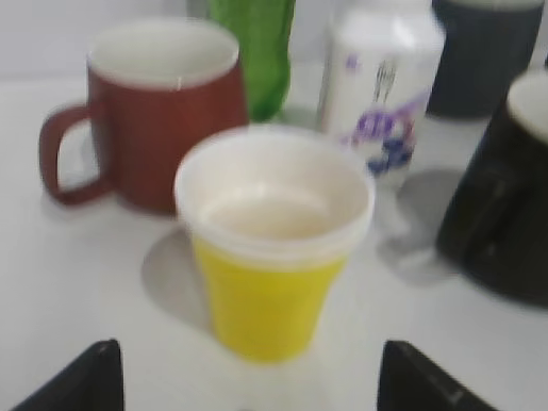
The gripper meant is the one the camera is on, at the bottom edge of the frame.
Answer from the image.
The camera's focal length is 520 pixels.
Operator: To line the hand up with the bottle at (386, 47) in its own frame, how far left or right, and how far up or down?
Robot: It's 2.8in right and 2.8in up in the gripper's frame.
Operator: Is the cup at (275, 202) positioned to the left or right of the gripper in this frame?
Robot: Should be right.
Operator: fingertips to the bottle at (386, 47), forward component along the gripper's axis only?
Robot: Something like 7.0in.
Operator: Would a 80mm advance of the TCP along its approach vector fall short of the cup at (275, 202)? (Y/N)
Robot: Y.
